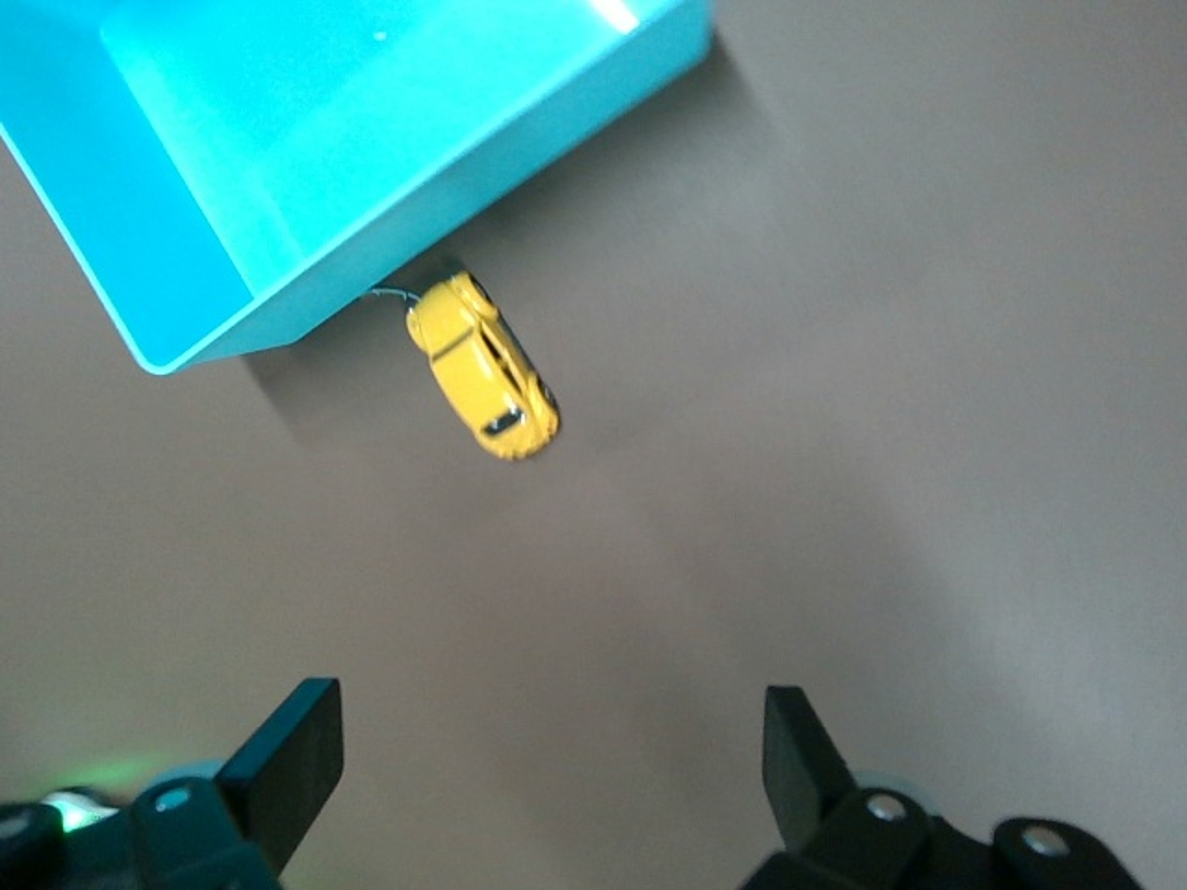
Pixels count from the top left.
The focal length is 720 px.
Q1. Moving the turquoise bin at pixel column 236, row 162 the least distance sideways to touch a side border, which border, right or left, would it touch?
[a] right
[b] left
A1. b

Q2. Is the turquoise bin at pixel column 236, row 162 closer to the image's left edge than to its right edge?
[a] no
[b] yes
A2. b

